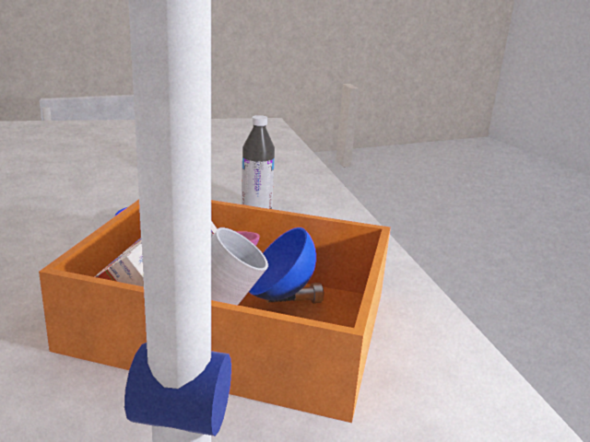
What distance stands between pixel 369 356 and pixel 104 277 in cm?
36.3

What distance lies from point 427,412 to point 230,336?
0.250 meters

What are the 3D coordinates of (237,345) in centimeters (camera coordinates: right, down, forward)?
(-6.7, 14.4, 67.2)

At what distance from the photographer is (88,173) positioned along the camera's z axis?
137.6 centimetres

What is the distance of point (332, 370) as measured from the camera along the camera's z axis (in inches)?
25.70

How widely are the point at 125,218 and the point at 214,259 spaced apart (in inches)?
9.16

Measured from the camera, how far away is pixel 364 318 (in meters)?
0.658

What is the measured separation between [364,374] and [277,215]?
287 millimetres

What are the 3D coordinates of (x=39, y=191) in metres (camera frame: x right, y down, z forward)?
(-0.559, -0.063, 1.252)

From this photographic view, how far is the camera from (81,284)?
69.5 centimetres

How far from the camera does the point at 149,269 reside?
40.7cm

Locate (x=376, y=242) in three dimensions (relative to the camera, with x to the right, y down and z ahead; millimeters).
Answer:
(124, 33, 897)

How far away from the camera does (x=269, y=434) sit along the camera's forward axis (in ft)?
2.129

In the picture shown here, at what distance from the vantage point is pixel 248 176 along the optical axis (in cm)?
116.6

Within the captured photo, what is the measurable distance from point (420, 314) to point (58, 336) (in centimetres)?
52.0

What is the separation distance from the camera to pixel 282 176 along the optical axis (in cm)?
143.7

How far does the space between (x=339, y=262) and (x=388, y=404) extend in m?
0.270

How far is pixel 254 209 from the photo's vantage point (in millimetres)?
926
